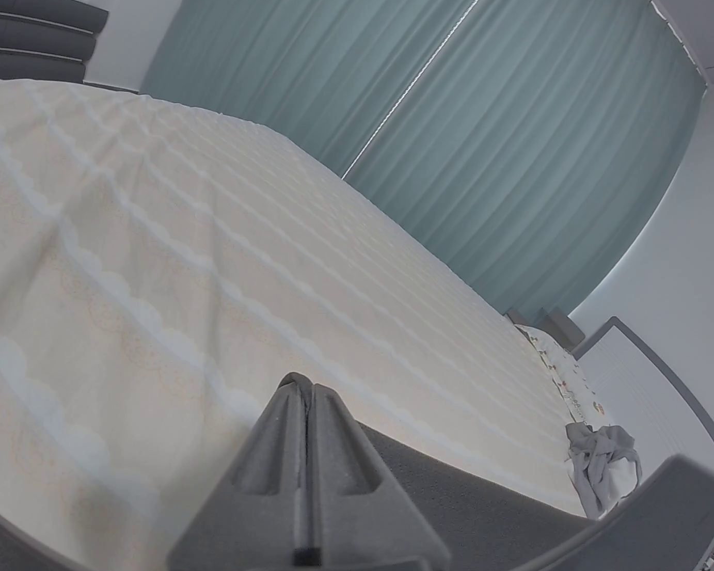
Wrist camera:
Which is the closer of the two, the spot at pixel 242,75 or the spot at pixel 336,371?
spot at pixel 336,371
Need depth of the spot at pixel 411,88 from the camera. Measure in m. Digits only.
1.24
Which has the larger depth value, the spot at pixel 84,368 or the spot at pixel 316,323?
spot at pixel 316,323
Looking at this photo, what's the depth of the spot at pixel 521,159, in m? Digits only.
1.36
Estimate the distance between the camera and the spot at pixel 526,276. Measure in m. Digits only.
1.64
